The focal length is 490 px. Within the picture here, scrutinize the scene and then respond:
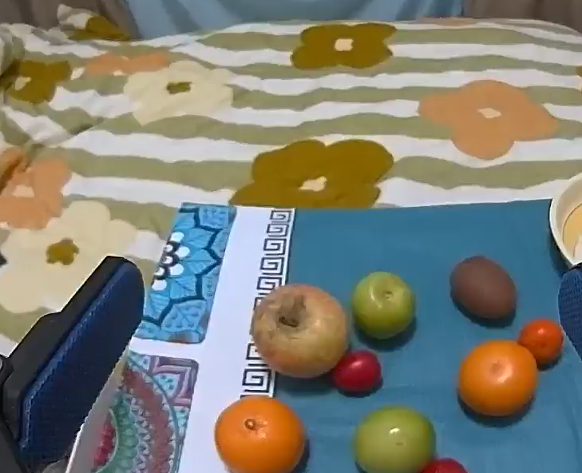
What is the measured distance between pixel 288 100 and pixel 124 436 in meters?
0.867

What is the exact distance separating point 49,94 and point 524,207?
3.580 ft

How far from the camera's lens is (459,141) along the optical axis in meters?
0.892

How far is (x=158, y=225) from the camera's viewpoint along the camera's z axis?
81.9 centimetres

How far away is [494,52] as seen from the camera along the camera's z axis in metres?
1.112

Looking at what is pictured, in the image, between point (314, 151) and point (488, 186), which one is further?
point (314, 151)

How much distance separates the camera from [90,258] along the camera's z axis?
2.499 ft

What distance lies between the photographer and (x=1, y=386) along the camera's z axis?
0.240ft

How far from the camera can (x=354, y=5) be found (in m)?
1.551

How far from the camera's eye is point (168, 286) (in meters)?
0.461

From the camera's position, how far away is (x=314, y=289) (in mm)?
369

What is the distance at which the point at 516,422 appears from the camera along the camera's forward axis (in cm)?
32.4

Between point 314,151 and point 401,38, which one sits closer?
point 314,151

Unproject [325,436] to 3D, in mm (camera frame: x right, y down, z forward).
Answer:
(21, 149, 342)

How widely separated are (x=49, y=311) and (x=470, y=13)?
1500 millimetres

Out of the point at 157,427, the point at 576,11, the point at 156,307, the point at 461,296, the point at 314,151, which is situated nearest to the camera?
the point at 157,427

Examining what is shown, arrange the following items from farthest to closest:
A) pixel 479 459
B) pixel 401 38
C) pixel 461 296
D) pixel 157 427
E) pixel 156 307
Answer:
pixel 401 38 → pixel 156 307 → pixel 461 296 → pixel 157 427 → pixel 479 459

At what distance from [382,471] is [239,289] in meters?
0.220

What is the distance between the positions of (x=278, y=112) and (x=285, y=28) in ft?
1.372

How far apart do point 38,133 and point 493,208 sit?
3.166ft

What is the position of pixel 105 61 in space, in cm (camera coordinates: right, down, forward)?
(-52.1, -45.2, 122.3)

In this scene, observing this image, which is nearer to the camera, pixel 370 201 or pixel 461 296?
pixel 461 296

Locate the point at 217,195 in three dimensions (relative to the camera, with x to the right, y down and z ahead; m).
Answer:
(-0.131, -0.071, 0.874)
